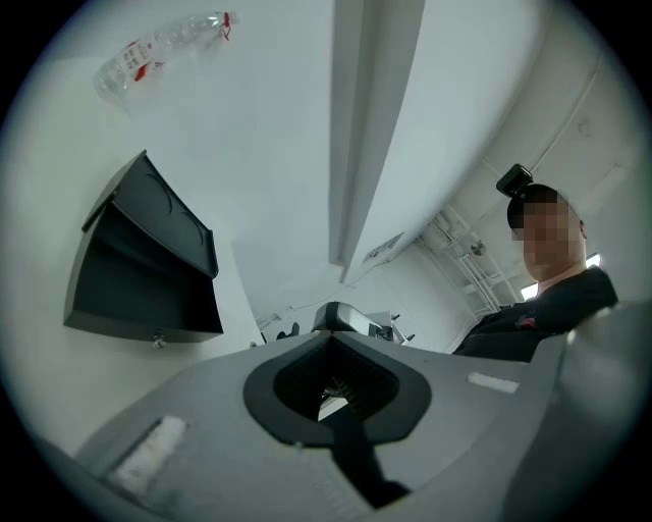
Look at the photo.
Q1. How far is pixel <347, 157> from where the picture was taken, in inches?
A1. 23.5 inches.

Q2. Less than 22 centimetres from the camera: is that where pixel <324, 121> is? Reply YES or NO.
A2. NO.

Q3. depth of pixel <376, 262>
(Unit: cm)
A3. 192.0 centimetres.

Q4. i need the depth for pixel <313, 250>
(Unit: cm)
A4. 114.5 centimetres.

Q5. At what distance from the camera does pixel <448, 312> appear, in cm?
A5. 195.4 centimetres.

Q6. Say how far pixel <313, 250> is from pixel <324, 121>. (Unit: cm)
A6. 83.4 centimetres.

